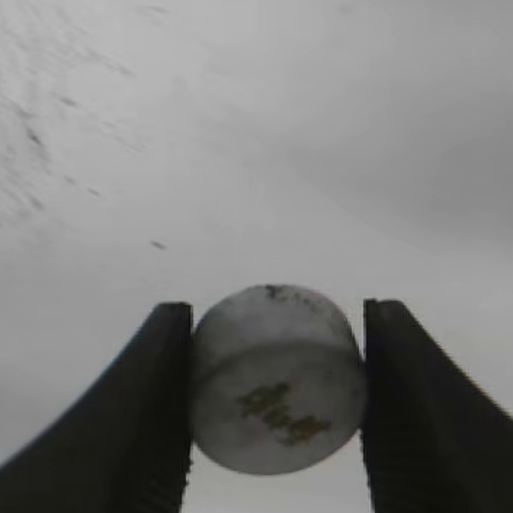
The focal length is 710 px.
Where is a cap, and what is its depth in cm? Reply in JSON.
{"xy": [273, 378], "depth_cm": 10.4}
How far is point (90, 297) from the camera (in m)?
0.264
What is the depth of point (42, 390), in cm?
28.2
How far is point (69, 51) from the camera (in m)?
0.227
